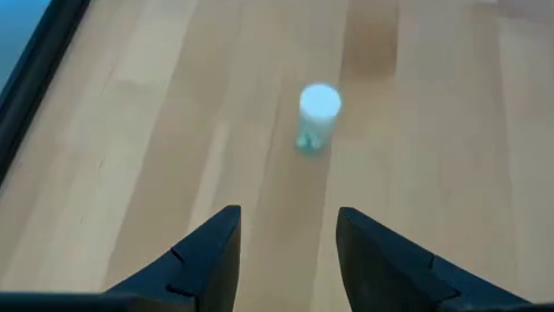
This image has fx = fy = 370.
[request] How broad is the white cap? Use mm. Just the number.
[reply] 26
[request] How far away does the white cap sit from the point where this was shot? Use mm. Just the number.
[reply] 238
